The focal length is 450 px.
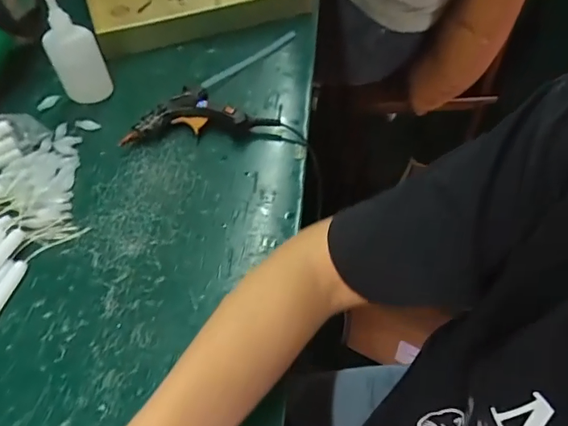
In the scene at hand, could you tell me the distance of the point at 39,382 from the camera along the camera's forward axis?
36.2 centimetres

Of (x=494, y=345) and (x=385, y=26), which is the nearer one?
(x=494, y=345)

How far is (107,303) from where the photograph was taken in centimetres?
40.4

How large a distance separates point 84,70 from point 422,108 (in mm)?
882

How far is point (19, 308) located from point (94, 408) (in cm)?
12.3

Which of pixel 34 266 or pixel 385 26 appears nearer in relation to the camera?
pixel 34 266

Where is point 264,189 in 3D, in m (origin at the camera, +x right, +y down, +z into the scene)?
(-0.021, -0.025, 0.484)

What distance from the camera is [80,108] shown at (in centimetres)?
57.1

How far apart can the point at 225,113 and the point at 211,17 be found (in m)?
0.203

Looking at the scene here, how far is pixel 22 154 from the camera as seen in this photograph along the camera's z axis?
516mm

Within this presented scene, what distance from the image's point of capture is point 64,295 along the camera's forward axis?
0.410 meters

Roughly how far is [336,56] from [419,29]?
20.5cm

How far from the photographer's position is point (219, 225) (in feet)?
1.493

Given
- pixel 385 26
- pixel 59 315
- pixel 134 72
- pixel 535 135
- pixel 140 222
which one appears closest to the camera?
pixel 535 135

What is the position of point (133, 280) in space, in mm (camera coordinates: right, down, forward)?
(-138, 62, 417)

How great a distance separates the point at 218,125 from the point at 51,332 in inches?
10.93

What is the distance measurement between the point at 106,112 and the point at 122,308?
277mm

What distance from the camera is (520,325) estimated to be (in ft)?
0.778

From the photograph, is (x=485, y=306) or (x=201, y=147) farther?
(x=201, y=147)

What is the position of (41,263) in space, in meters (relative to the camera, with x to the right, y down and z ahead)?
(-0.228, 0.048, 0.430)

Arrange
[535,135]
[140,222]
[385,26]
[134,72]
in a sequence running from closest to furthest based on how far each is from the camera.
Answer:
[535,135], [140,222], [134,72], [385,26]

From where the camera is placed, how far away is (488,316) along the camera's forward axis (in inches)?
10.09

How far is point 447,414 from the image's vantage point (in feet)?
1.156
